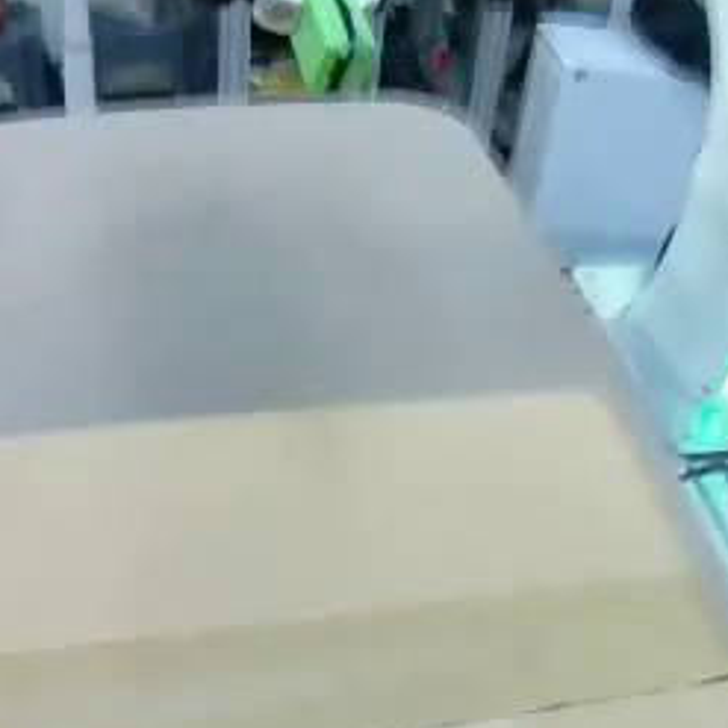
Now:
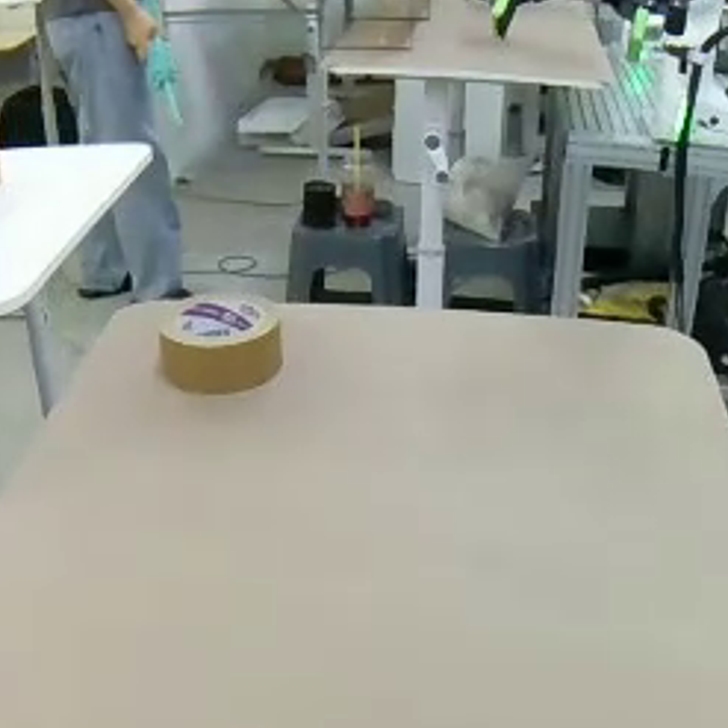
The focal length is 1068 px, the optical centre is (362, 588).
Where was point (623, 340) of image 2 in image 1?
[360, 128]
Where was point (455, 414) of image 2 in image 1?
[174, 249]
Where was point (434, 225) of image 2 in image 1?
[80, 19]
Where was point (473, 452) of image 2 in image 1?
[210, 300]
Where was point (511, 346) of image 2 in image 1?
[226, 148]
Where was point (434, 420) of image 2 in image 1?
[149, 262]
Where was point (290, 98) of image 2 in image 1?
out of view
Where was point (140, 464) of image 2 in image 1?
out of view
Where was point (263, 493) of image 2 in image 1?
out of view
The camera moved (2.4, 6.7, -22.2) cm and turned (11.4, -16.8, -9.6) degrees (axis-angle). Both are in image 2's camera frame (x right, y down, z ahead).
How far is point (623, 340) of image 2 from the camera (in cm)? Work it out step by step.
Same point in image 1: (360, 128)
Lens distortion: too large to triangulate
Estimated depth: about 101.1 cm
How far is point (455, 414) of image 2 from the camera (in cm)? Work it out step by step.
Same point in image 1: (174, 249)
Lens distortion: too large to triangulate
Estimated depth: about 89.8 cm
